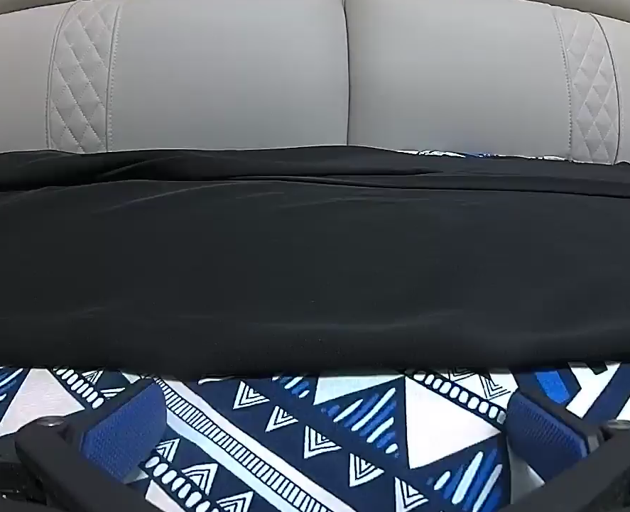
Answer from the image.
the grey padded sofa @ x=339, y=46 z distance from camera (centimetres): 66.1
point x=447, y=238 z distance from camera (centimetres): 25.5
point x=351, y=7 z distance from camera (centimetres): 67.4
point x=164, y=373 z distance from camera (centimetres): 18.2
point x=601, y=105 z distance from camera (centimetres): 65.3
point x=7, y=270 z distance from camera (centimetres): 20.8
